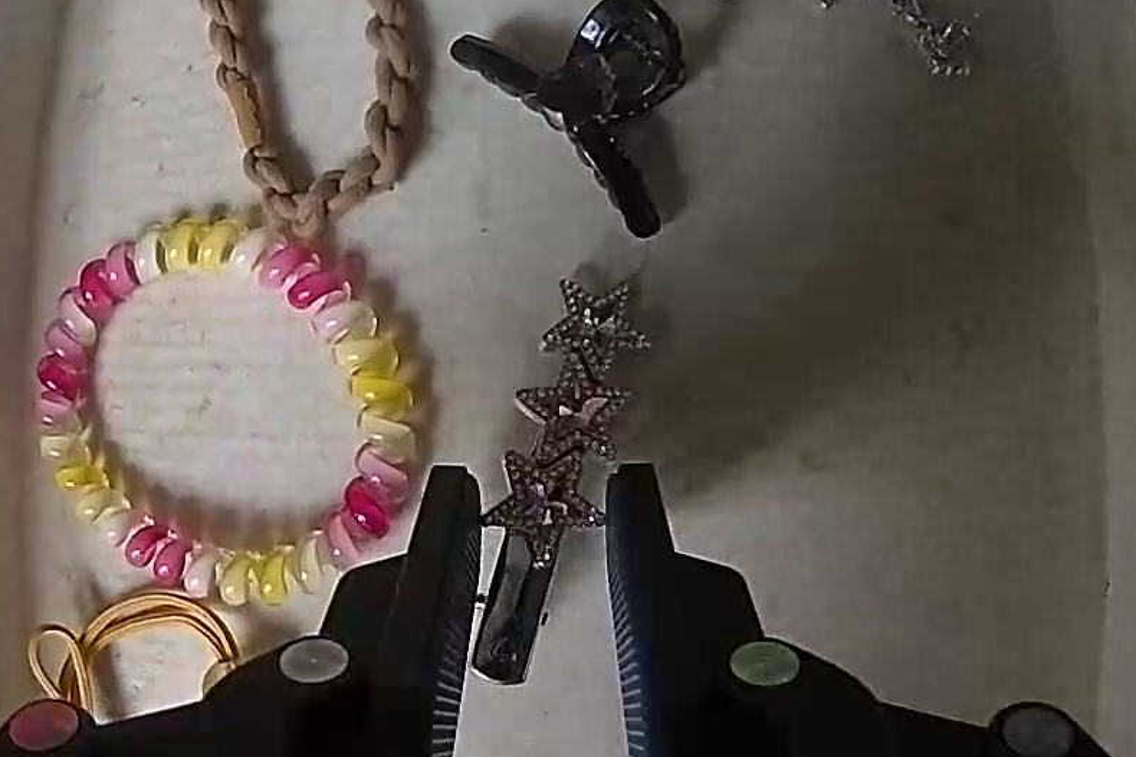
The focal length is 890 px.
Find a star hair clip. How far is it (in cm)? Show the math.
Position in the image: (573, 415)
Endpoints: (499, 682), (604, 290)
Apparent span = √((604 − 499)² + (682 − 290)²) = 406 px
Actual span ≈ 6.6 cm
Depth = focal length × actual span / apparent span = 890 × 6.6 / 406 = 14.5 cm
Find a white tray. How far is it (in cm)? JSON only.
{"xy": [915, 389], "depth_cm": 13.7}
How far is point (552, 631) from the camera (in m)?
0.134
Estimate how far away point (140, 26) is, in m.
0.157
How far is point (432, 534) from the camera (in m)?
0.099
